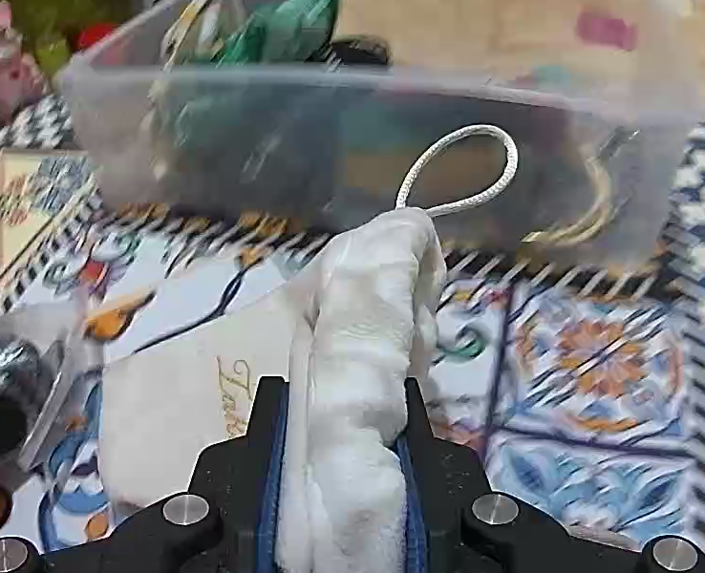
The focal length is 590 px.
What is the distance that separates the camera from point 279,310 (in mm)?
154

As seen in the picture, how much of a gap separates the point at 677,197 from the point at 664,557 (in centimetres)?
22.0

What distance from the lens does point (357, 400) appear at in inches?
3.88

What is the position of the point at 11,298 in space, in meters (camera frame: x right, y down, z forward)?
(-0.158, 0.007, 0.243)

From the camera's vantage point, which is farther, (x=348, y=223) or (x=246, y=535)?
(x=348, y=223)

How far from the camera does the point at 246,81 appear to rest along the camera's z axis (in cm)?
20.2

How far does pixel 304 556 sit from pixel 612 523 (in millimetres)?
105

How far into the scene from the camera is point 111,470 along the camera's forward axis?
5.09 inches

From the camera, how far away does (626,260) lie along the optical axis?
20.7cm

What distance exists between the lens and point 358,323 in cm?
11.0

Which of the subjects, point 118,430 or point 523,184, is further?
point 523,184

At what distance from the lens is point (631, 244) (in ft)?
0.658

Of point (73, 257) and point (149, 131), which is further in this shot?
point (73, 257)

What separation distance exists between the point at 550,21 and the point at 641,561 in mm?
757

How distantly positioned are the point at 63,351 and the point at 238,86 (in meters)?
0.114

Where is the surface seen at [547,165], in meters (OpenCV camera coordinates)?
(0.066, -0.040, 0.189)

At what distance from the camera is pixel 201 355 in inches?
5.96

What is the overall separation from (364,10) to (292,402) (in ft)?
2.597

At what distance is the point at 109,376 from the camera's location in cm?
14.8

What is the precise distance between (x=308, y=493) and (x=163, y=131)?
18.7cm

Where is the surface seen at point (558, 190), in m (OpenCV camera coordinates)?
(0.072, -0.033, 0.195)

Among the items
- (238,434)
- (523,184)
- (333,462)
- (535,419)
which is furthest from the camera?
(523,184)

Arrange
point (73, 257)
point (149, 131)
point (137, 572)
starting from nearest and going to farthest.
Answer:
point (137, 572), point (149, 131), point (73, 257)
